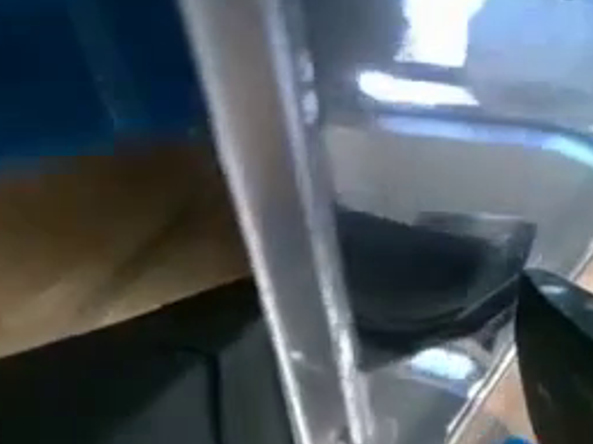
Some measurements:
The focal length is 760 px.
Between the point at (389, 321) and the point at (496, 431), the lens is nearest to the point at (389, 321).
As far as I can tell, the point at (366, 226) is 4.2 inches from the camera.
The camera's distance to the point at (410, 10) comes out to 3.8 inches.
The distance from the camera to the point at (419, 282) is 4.5 inches.
